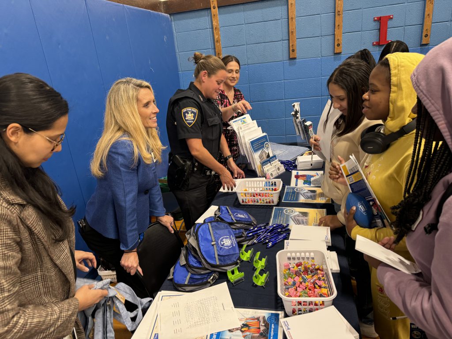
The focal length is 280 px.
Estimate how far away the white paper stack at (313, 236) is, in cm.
149.2
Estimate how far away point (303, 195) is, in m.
2.025
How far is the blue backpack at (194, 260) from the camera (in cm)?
138.9
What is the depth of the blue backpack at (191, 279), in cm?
133.1
